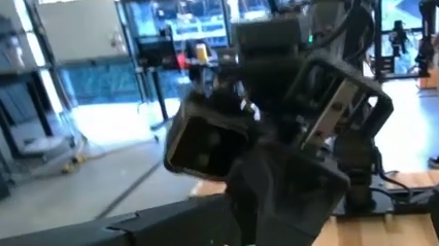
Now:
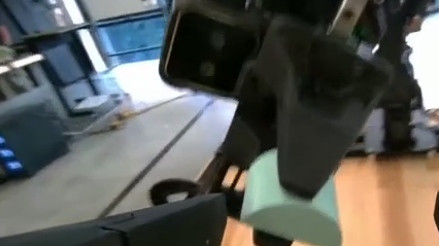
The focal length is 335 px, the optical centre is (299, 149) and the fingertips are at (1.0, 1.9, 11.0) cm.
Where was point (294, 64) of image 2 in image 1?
[273, 177]
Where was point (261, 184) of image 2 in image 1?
out of view
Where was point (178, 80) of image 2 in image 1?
[177, 167]
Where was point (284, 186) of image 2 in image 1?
out of view
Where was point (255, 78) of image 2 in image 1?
[242, 177]
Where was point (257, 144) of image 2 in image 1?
[239, 234]
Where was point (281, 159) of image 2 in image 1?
out of view
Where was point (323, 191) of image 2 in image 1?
out of view
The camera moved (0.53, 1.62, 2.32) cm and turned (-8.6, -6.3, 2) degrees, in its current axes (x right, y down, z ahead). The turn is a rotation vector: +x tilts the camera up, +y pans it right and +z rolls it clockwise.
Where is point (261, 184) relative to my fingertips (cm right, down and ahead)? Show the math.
Same point in image 1: out of view, so can't triangulate
Depth by eye: about 11.4 cm
Right of the camera = (x - centre x) * depth / focal length = (261 - 299) * 11.4 / 335 = -1.3 cm
Down from the camera = (y - centre y) * depth / focal length = (184 - 149) * 11.4 / 335 = 1.2 cm
Offset = (right, down, depth) - fingertips = (-1.3, 1.2, 11.4) - (1.0, 1.9, 11.0) = (-2.3, -0.7, 0.4) cm
Between the fingers? maybe
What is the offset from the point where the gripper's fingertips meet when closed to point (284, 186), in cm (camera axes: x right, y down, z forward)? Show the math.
Same point in image 1: out of view, so can't triangulate
Depth by eye: about 10.8 cm
Right of the camera = (x - centre x) * depth / focal length = (284 - 299) * 10.8 / 335 = -0.5 cm
Down from the camera = (y - centre y) * depth / focal length = (186 - 149) * 10.8 / 335 = 1.2 cm
Offset = (right, down, depth) - fingertips = (-0.5, 1.2, 10.8) - (1.0, 1.9, 11.0) = (-1.5, -0.7, -0.2) cm
Between the fingers? yes
